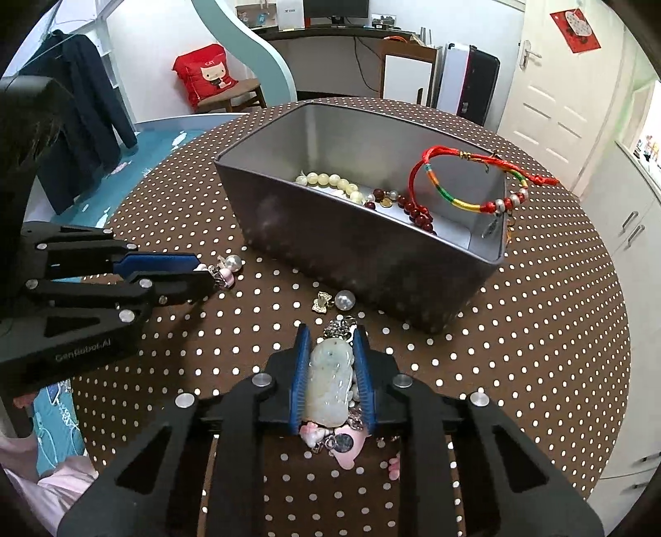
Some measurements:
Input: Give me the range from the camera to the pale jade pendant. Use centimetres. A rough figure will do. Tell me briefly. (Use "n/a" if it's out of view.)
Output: Along the camera's viewing axis, the pale jade pendant is 11cm out.
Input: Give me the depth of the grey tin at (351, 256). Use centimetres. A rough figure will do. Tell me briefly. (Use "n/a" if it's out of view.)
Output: Measured from the camera, the grey tin at (351, 256) is 12cm away.
